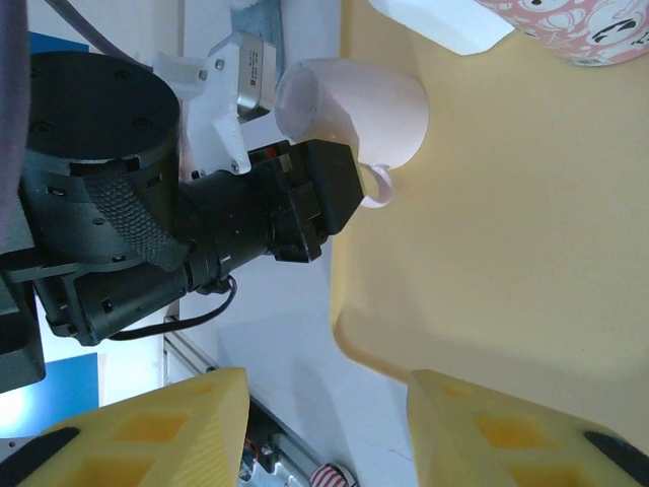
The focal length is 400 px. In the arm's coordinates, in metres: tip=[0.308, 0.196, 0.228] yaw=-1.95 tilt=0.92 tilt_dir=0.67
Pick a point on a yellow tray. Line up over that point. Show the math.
Yellow tray: pixel (499, 278)
Spot straight below the gripper: (596, 287)
Offset right in the image ≈ -0.059 m
Offset up in the image ≈ -0.001 m
Image right, in the arm's axes = (cos(yaw), sin(yaw)) = (cos(-1.95), sin(-1.95)) = (-0.370, -0.929)
Image up, in the arm's axes = (-sin(yaw), cos(yaw)) = (0.929, -0.370)
Move = offset right × image right + offset up × image up = -0.059 × (-0.370, -0.929) + (-0.001) × (0.929, -0.370) = (0.021, 0.055) m
New position = tip + move = (0.308, 0.196) + (0.021, 0.055) = (0.329, 0.251) m
Distance to move = √(0.021² + 0.055²) = 0.059 m
Already lined up (within 0.02 m)? 0.059 ≥ 0.02, so no
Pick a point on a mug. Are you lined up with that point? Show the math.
Mug: pixel (361, 106)
Spot straight below the gripper: (596, 287)
Offset right in the image ≈ -0.127 m
Offset up in the image ≈ 0.118 m
Image right, in the arm's axes = (cos(yaw), sin(yaw)) = (cos(-1.95), sin(-1.95)) = (-0.370, -0.929)
Image up, in the arm's axes = (-sin(yaw), cos(yaw)) = (0.929, -0.370)
Move = offset right × image right + offset up × image up = -0.127 × (-0.370, -0.929) + 0.118 × (0.929, -0.370) = (0.157, 0.074) m
New position = tip + move = (0.308, 0.196) + (0.157, 0.074) = (0.465, 0.270) m
Distance to move = √(0.157² + 0.074²) = 0.174 m
Lined up (within 0.02 m)? 0.174 ≥ 0.02, so no
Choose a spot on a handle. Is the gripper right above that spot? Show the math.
Handle: pixel (379, 171)
Spot straight below the gripper: (596, 287)
Offset right in the image ≈ -0.151 m
Offset up in the image ≈ 0.080 m
Image right, in the arm's axes = (cos(yaw), sin(yaw)) = (cos(-1.95), sin(-1.95)) = (-0.370, -0.929)
Image up, in the arm's axes = (-sin(yaw), cos(yaw)) = (0.929, -0.370)
Move = offset right × image right + offset up × image up = -0.151 × (-0.370, -0.929) + 0.080 × (0.929, -0.370) = (0.130, 0.111) m
New position = tip + move = (0.308, 0.196) + (0.130, 0.111) = (0.438, 0.307) m
Distance to move = √(0.130² + 0.111²) = 0.171 m
Lined up (within 0.02 m)? 0.171 ≥ 0.02, so no
